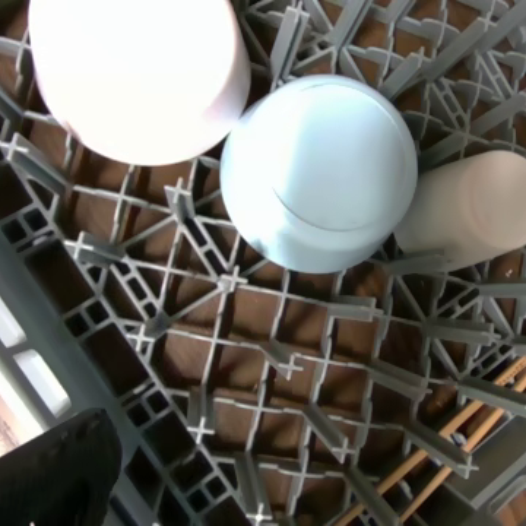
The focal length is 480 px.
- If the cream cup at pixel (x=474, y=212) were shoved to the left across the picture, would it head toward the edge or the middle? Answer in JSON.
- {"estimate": "the middle"}
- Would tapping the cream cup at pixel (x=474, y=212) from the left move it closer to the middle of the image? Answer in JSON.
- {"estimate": "no"}
